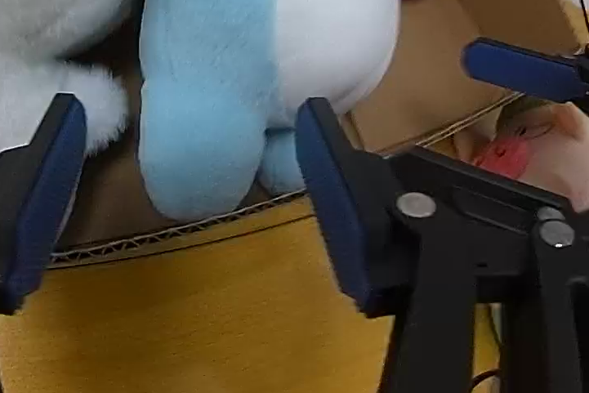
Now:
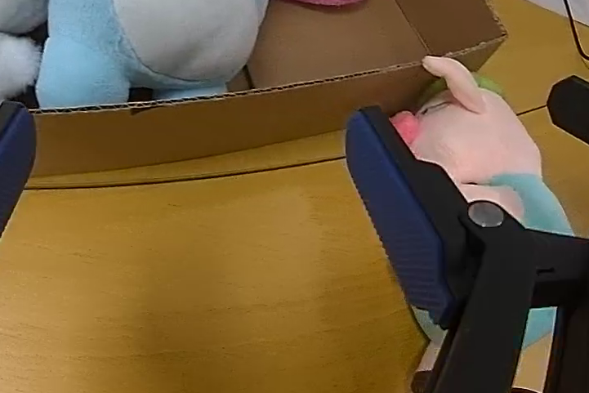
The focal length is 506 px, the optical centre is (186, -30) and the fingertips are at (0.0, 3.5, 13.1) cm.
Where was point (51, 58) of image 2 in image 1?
[167, 119]
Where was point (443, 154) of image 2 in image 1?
[559, 186]
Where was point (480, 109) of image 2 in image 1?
[582, 135]
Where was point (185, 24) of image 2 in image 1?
[352, 64]
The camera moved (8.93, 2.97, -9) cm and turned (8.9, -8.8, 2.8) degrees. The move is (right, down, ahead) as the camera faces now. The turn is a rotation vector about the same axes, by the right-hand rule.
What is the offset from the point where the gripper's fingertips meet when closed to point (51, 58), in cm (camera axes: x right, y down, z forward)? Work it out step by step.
Same point in image 1: (167, 119)
Lens distortion: small
With the camera's turn undone = (167, 119) rotated by (-8.9, 8.8, -2.8) degrees = (256, 210)
Shift in x = 256 - 51 = 205 px
Pixels from centre = 256 - 186 = 70 px
Depth = (focal length * move right - pixels from centre * move ahead) / shift = (506 * 8.93 - 70 * (-9)) / 205 = (4518.58 - (-630)) / 205 = 5148.58 / 205 = 25.1 cm
Right of the camera ≈ -6.9 cm
Down from the camera ≈ 4.5 cm
Offset = (right, down, depth) - fingertips = (-6.9, 4.5, 25.1) - (0.0, 3.5, 13.1) = (-6.9, 1.0, 12.0) cm
Is that point where the fingertips would close? no
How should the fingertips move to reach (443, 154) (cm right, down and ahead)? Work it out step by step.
Same point in image 1: (559, 186)
Lens distortion: too large to triangulate
Estimated depth ≈ 22.1 cm
Right of the camera ≈ 13.1 cm
Down from the camera ≈ 9.4 cm
Offset = (right, down, depth) - fingertips = (13.1, 9.4, 22.1) - (0.0, 3.5, 13.1) = (13.1, 5.9, 9.0) cm
Is that point where the fingertips would close? no
